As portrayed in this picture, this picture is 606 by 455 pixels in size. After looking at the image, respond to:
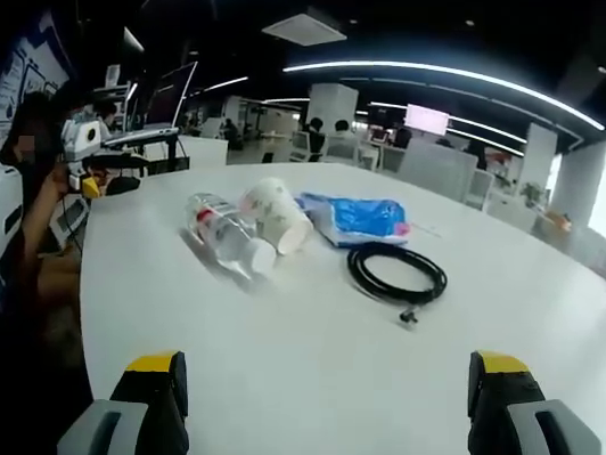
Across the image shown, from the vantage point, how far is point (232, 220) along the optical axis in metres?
0.26

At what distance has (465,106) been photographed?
4051 millimetres

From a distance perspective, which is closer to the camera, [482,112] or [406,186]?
[406,186]

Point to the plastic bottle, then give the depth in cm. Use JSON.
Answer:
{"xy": [222, 235], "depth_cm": 25.9}

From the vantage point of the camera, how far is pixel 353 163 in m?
3.18

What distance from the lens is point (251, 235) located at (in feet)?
0.84

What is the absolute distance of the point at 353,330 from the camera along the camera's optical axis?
0.680ft

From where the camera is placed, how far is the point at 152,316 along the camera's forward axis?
7.33 inches

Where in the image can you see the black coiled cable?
[395, 273]

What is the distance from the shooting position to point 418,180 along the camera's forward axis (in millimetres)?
1318

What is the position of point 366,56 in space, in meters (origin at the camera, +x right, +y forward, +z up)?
(1.059, 3.503, 3.158)

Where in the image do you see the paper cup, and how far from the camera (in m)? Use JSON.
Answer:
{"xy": [278, 214], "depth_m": 0.283}

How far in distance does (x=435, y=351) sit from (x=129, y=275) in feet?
1.13

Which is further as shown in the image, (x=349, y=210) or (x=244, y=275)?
(x=349, y=210)

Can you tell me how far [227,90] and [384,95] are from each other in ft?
11.98

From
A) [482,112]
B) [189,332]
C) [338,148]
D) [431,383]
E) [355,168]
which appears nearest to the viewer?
[431,383]

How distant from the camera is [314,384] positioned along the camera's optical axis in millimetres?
150

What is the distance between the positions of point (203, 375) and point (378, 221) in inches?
12.19

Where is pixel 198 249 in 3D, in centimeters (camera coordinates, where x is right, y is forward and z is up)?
(-14.2, 30.7, -2.7)

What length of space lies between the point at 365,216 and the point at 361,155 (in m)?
3.12

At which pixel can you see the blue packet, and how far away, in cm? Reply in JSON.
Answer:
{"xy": [360, 218], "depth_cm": 35.9}
